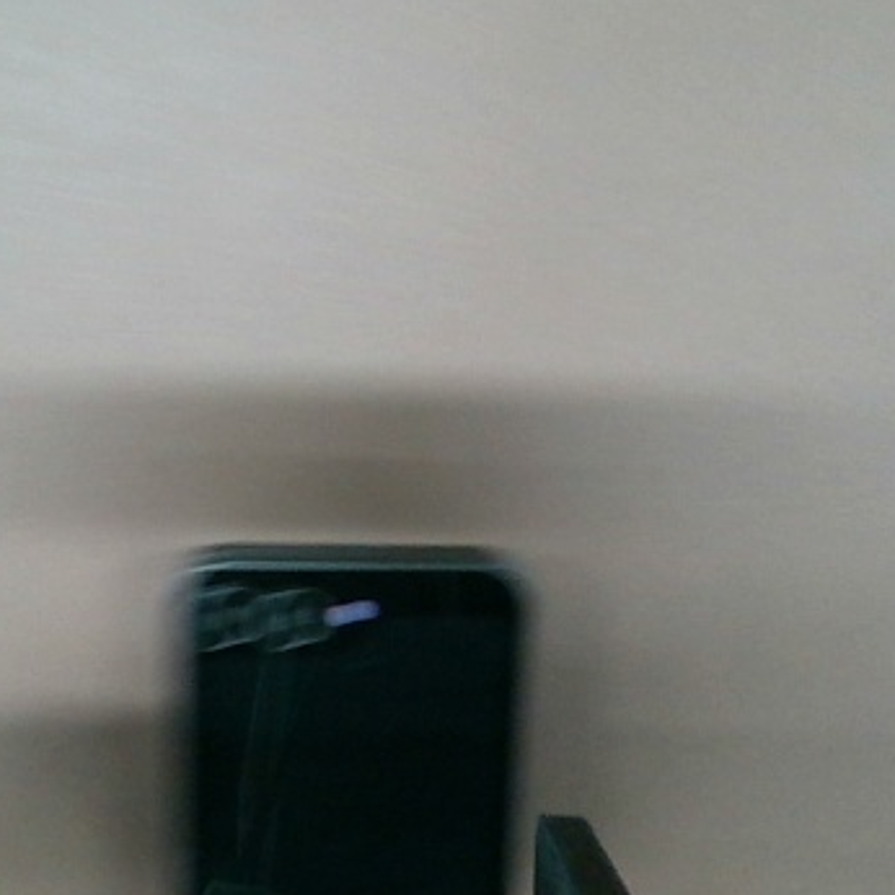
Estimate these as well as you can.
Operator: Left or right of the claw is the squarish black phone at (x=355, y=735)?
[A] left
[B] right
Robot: B
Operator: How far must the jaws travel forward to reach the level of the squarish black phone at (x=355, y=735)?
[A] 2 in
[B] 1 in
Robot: B
